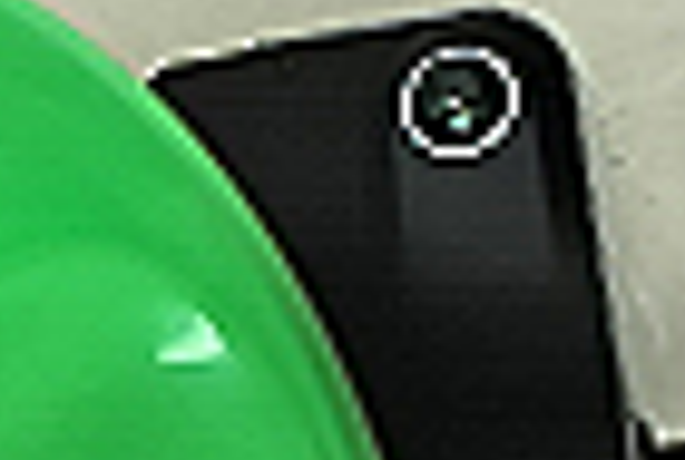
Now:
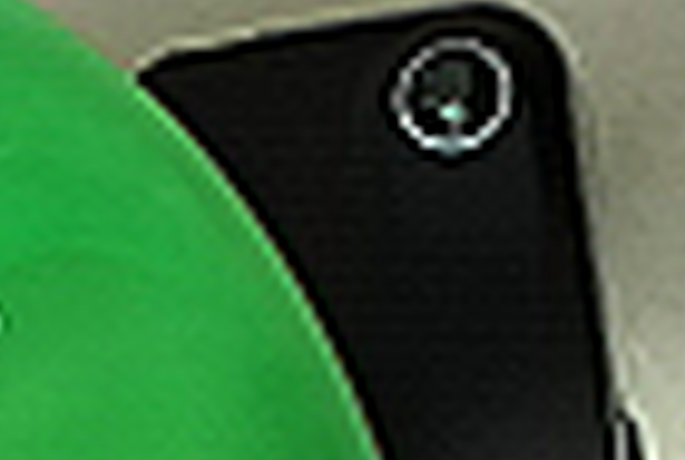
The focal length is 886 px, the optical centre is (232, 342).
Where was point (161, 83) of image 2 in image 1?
[171, 90]
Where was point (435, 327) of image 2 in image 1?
[444, 336]
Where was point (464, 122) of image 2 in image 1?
[472, 132]
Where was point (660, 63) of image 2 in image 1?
[665, 69]
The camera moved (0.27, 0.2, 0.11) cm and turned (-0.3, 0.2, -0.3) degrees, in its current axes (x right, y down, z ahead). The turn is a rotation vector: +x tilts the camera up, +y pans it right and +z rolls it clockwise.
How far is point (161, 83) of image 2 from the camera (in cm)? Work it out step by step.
Same point in image 1: (171, 90)
Lens distortion: small
With the camera's turn undone = (171, 90) rotated by (0.3, -0.2, 0.3) degrees = (169, 85)
Shift in x = 169 − 161 = 8 px, too small to triangulate
Estimated depth ≈ 48.8 cm
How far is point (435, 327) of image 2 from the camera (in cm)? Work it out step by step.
Same point in image 1: (444, 336)
Lens distortion: small
With the camera's turn undone = (444, 336) rotated by (0.3, -0.2, 0.3) degrees = (441, 332)
Shift in x = 441 − 435 = 6 px, too small to triangulate
Estimated depth ≈ 41.3 cm
